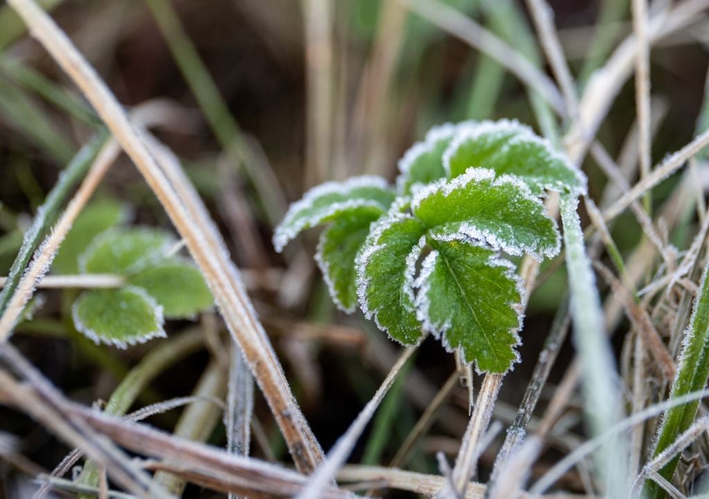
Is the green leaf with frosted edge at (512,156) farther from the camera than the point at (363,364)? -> no
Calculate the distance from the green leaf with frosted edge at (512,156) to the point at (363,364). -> 5.8 cm
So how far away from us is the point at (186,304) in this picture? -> 12.9 cm
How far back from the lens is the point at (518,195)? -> 10.8 cm
